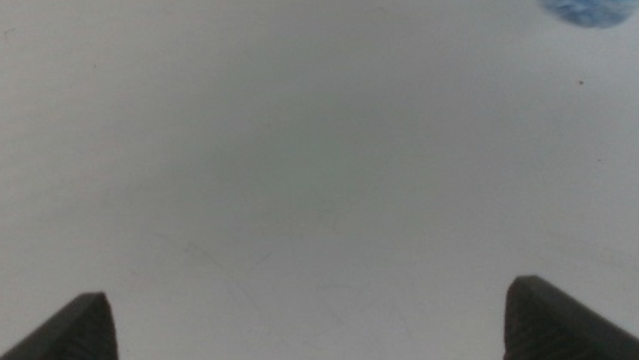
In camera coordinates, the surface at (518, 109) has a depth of 43.5 centimetres.
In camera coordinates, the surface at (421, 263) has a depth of 36.4 centimetres.
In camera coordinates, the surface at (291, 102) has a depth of 43.5 centimetres.
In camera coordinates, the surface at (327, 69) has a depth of 45.5 centimetres.
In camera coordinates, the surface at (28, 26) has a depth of 47.3 centimetres.
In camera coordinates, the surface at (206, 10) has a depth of 48.9 centimetres.
